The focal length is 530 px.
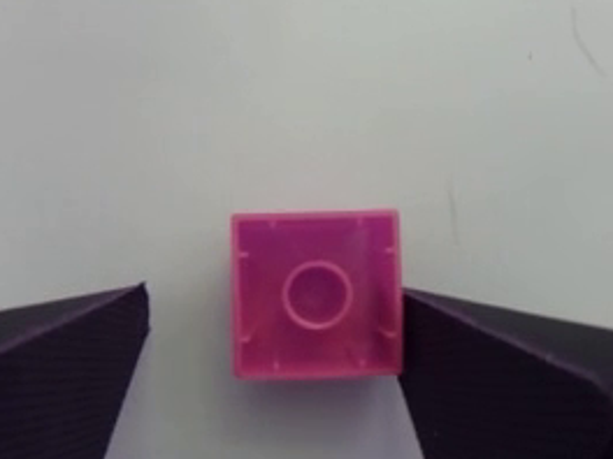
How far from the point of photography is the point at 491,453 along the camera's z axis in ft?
0.223

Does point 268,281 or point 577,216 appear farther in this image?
point 577,216

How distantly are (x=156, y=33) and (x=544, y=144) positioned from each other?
105 millimetres

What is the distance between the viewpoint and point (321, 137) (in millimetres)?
124

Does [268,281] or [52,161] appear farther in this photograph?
[52,161]

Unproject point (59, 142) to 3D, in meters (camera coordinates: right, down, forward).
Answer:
(-0.063, -0.021, 0.123)

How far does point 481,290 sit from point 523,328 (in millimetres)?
54

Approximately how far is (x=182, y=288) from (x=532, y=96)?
101mm

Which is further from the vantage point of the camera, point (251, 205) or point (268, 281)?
point (251, 205)

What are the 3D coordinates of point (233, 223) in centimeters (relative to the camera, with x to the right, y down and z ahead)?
(-1.4, -0.1, 9.8)

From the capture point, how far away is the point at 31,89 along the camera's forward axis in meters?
0.123

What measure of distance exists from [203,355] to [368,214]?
52 millimetres

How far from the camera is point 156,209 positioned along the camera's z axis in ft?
0.400

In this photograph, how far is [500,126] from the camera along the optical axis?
125 millimetres

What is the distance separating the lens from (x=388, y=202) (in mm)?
123

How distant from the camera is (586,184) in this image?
124mm

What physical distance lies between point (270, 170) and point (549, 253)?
73 millimetres

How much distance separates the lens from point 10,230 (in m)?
0.121

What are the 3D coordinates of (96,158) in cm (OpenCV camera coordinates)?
(-5.2, -1.7, 12.2)

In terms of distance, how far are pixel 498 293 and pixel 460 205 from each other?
24 millimetres

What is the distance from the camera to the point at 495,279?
0.122 meters
